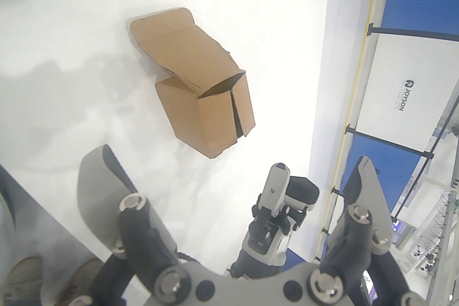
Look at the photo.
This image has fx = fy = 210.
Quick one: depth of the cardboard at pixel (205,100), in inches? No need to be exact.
8
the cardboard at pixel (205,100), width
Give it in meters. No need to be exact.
0.10
